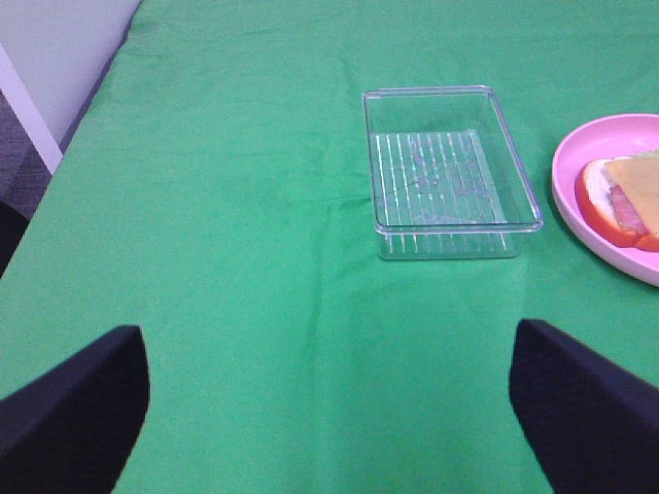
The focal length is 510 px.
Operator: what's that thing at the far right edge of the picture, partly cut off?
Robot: it's a pink plate with what looks like a sandwich on it.
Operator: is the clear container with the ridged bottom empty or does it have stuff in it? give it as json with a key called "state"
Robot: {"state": "empty"}
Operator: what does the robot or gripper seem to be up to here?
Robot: it looks like it may be about to move the sandwich-like food between the plate and the container, though nothing is being held yet.
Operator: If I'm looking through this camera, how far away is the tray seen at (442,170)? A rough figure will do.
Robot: Around 514 millimetres
